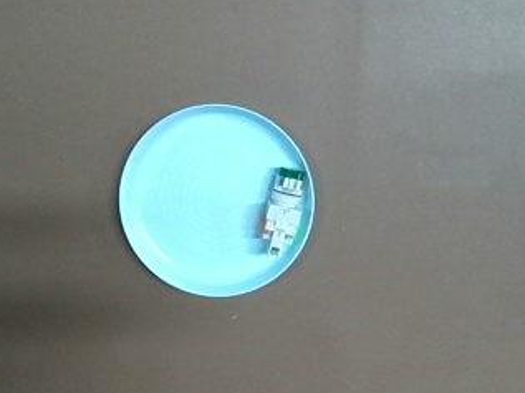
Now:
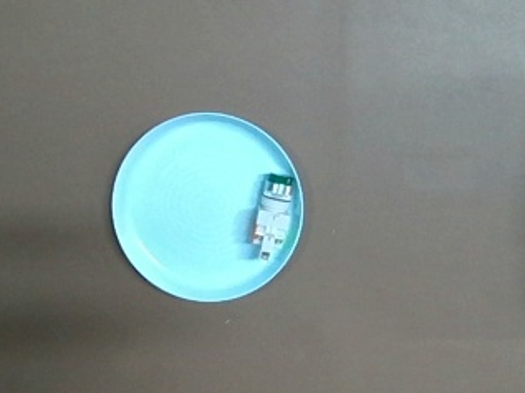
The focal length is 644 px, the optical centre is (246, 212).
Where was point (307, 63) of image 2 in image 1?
[321, 55]
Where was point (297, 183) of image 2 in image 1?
[308, 177]
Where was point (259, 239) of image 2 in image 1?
[268, 234]
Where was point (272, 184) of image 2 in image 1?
[283, 179]
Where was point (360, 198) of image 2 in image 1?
[371, 194]
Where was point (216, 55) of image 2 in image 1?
[227, 45]
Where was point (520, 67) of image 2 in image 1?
out of view
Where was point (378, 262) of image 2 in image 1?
[388, 260]
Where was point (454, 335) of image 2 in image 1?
[464, 335]
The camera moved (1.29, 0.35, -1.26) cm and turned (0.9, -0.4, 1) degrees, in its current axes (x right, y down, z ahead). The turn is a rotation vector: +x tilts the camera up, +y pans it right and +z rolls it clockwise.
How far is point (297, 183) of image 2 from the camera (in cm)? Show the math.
Match in image 1: (308, 177)
Lens distortion: small
Corrected for the turn = (308, 177) rotated by (-0.9, 0.4, -1) degrees = (312, 186)
Parallax in x = 312 - 297 = 15 px
Pixels from centre = 312 - 246 = 66 px
Depth = (focal length × move right - pixels from centre × move ahead) / parallax = (644 × 1.29 - 66 × (-1.26)) / 15 = (830.76 - (-83.16)) / 15 = 913.92 / 15 = 60.9 cm
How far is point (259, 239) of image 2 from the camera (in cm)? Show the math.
Match in image 1: (268, 234)
Lens distortion: small
Corrected for the turn = (268, 234) rotated by (-0.9, 0.4, -1) degrees = (273, 244)
Parallax in x = 273 - 259 = 14 px
Pixels from centre = 273 - 246 = 27 px
Depth = (focal length × move right - pixels from centre × move ahead) / parallax = (644 × 1.29 - 27 × (-1.26)) / 14 = (830.76 - (-34.02)) / 14 = 864.78 / 14 = 61.8 cm
